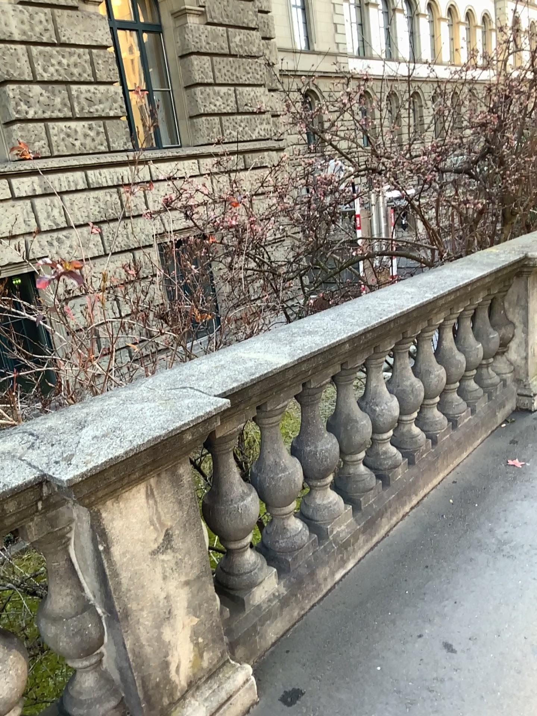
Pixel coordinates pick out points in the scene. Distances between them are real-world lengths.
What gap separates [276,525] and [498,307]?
85.8 inches

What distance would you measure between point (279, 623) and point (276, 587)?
13 centimetres

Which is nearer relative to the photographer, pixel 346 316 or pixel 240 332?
pixel 346 316

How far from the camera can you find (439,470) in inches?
122

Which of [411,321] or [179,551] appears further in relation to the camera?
[411,321]

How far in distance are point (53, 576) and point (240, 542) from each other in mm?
701

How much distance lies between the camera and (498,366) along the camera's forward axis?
147 inches

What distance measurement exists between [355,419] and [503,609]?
2.94ft

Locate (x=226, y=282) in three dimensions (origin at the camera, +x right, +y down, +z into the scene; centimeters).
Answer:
(-18, -30, 260)

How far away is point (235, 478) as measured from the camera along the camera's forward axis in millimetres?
2020

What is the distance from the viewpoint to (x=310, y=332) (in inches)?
86.9

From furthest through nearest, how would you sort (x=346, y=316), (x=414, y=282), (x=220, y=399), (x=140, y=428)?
(x=414, y=282) → (x=346, y=316) → (x=220, y=399) → (x=140, y=428)

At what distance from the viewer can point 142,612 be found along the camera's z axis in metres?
1.59

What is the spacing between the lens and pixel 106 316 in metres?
2.09

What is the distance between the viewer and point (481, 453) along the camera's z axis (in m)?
3.41

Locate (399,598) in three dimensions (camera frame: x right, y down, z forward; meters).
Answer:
(0.52, 0.96, 2.30)

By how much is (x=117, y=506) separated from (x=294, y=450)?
3.12ft

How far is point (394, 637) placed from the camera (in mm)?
2105

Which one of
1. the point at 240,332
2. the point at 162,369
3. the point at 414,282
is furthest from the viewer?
the point at 414,282

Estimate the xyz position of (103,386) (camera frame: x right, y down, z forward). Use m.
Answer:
(-0.50, 0.11, 1.81)

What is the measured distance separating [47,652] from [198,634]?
701mm

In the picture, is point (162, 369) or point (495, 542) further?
point (495, 542)

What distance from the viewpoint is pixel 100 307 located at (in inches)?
85.1
